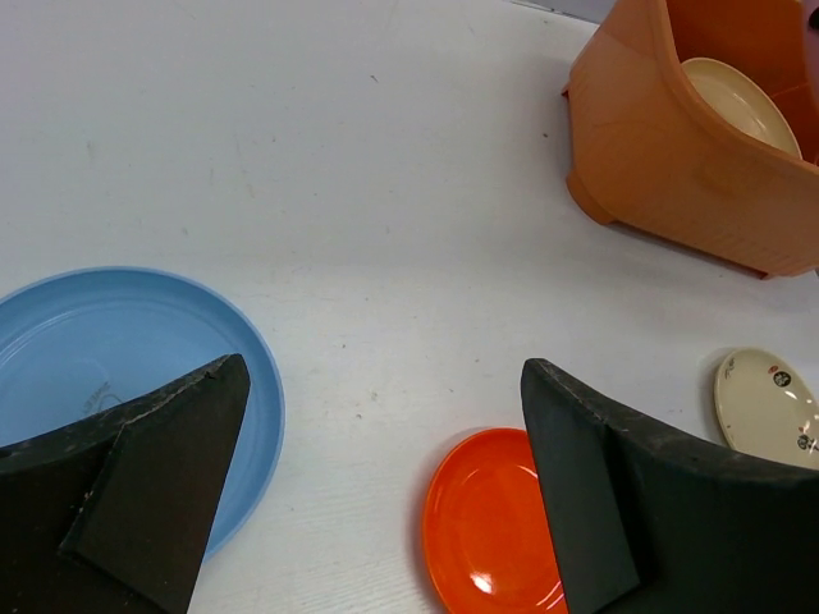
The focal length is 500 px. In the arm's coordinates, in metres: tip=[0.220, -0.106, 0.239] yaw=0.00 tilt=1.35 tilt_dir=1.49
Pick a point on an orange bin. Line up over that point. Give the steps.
Orange bin: pixel (666, 154)
Spot straight below the gripper: (273, 467)
Error right in the image ≈ 0.289 m
Error up in the image ≈ 0.266 m
Image right, in the arm's axes = (cos(yaw), sin(yaw)) = (cos(0.00), sin(0.00)) = (1.000, 0.000)
Image up, in the arm's axes = (-sin(yaw), cos(yaw)) = (0.000, 1.000)
Move = error right · image right + error up · image up = 0.289 · (1.000, 0.000) + 0.266 · (0.000, 1.000) = (0.289, 0.266) m
Target = tip + move = (0.220, -0.106) + (0.289, 0.266) = (0.509, 0.160) m
Distance to move = √(0.289² + 0.266²) = 0.393 m
Already lined up (within 0.02 m)? 0.393 ≥ 0.02, so no
